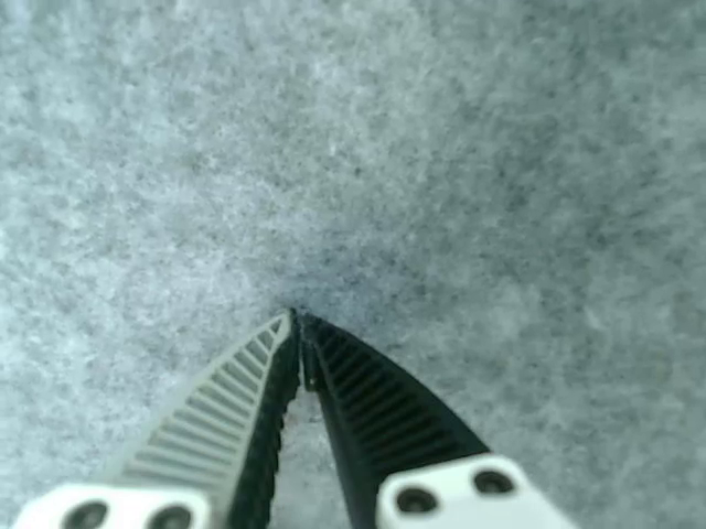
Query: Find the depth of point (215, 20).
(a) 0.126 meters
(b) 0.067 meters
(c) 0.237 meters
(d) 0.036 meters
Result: (a)
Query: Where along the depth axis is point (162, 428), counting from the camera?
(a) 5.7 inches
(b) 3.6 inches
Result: (b)
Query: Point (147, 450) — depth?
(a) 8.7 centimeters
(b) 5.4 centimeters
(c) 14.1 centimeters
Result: (a)
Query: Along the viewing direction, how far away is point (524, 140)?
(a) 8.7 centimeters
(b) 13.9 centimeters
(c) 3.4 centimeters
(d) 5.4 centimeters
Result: (b)
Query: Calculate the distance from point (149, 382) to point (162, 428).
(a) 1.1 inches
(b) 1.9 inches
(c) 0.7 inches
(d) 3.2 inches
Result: (d)
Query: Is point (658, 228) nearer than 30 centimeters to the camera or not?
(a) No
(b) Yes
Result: (b)
